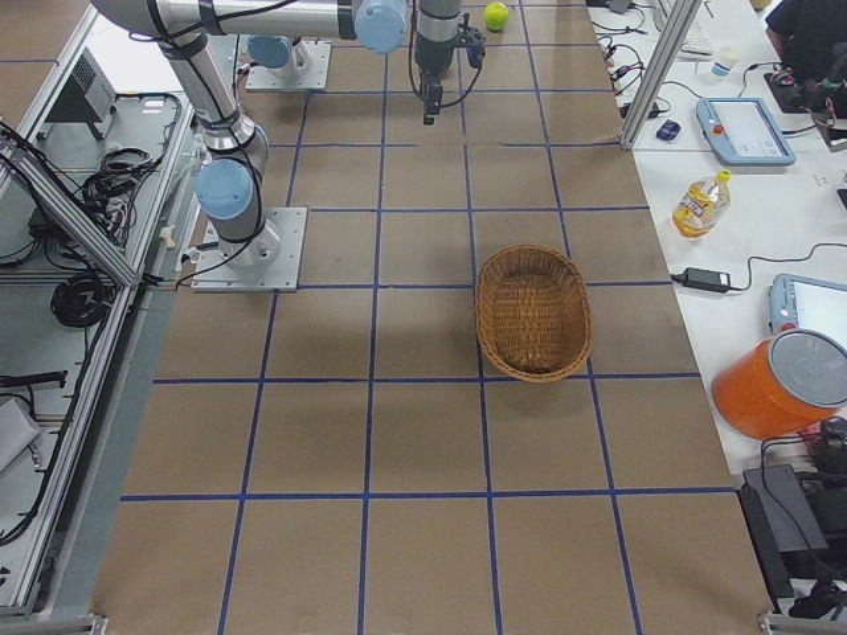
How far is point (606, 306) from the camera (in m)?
1.154
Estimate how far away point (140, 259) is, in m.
2.041
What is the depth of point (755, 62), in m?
1.729
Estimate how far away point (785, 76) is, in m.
1.675
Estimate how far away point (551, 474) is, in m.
0.963
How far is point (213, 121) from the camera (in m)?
1.014
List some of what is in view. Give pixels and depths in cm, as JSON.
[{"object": "black power adapter", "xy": [706, 279], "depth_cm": 125.4}, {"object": "orange bucket grey lid", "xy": [788, 382], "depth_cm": 91.7}, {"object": "aluminium frame post", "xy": [678, 31], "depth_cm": 110.7}, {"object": "orange juice bottle", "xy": [704, 204], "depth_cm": 126.0}, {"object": "dark blue checked pouch", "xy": [670, 128], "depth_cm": 152.4}, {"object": "white paper cup", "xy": [729, 57], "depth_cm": 163.9}]
